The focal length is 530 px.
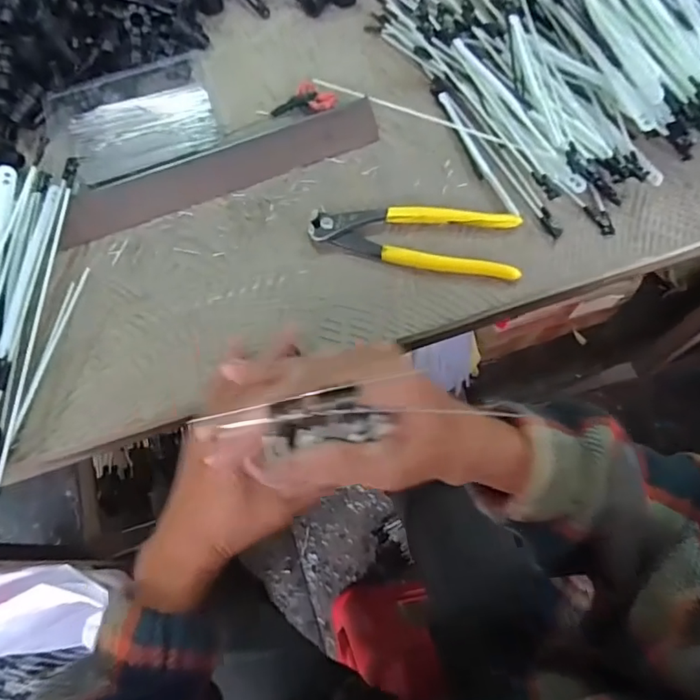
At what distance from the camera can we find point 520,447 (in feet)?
0.949

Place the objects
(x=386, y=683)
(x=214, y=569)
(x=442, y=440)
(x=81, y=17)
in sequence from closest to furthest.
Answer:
(x=442, y=440), (x=214, y=569), (x=81, y=17), (x=386, y=683)

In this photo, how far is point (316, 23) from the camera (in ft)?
1.786

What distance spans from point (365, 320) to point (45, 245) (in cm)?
25.3

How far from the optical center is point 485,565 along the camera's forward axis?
0.506 metres

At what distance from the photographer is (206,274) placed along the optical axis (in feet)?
1.401

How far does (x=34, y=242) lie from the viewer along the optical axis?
40.7 centimetres

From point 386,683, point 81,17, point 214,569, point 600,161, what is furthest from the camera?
point 386,683

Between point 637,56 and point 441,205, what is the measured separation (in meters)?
0.192

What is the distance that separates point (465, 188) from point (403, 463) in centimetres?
29.1

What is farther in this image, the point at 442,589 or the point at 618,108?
the point at 442,589

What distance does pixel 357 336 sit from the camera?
1.304 feet

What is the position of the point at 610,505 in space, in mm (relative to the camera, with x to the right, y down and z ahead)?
(140, 83, 286)

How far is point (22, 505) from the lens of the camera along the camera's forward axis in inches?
45.49

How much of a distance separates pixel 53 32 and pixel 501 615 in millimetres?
648

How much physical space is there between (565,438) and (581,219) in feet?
0.723

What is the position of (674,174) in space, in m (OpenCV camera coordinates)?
(0.274, -0.149, 0.453)

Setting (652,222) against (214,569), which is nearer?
(214,569)

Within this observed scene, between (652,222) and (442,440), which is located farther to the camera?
(652,222)

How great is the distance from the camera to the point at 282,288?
41.9 centimetres

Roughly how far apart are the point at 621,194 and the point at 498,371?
0.861m

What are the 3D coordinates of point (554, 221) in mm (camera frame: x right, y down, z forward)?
(165, -104, 432)

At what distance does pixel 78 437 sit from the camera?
0.379m
